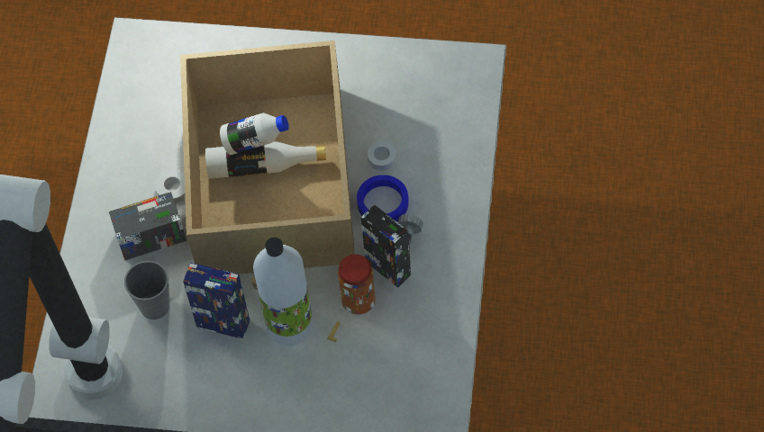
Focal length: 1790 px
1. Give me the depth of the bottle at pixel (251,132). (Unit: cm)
340
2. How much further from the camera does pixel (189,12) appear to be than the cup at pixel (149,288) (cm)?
121
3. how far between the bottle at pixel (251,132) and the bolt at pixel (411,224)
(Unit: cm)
35
